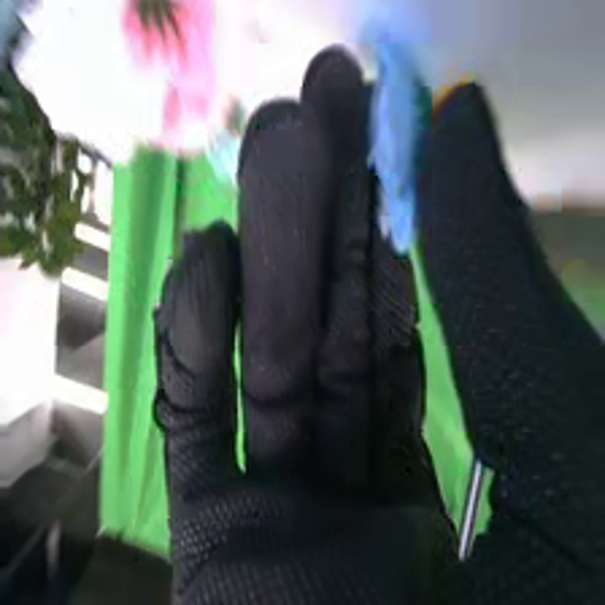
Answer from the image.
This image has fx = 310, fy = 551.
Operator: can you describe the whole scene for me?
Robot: a black textured robotic or gloved hand fills most of the view, with its fingers pointing up. behind it there's a bright green surface, with blurry pink and blue shapes near the top. on the left there are some green leaves and pale, slatted shapes.
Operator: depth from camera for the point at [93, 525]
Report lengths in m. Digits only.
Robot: 2.46
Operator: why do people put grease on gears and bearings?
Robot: it cuts down friction and wear between the moving parts.
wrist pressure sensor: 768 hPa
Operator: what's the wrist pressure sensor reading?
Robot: 768 hPa
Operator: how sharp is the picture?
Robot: pretty blurry and low-res
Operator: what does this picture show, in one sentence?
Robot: it's a close-up of a black textured hand in front of a green surface, with blurry colourful shapes behind it.
